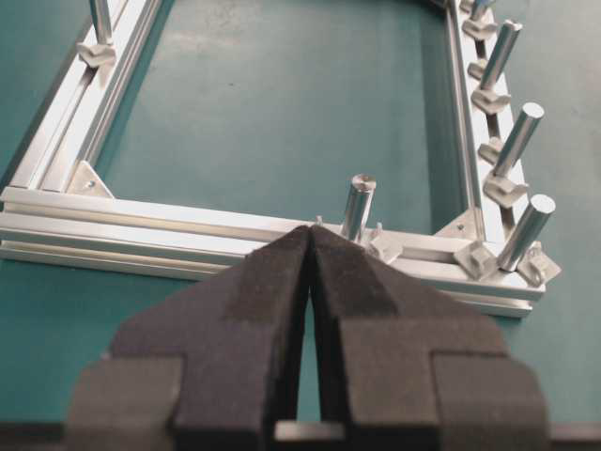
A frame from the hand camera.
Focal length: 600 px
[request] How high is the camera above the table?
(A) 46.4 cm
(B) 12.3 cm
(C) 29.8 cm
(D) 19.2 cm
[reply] C
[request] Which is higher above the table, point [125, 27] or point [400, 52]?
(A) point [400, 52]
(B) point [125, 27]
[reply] B
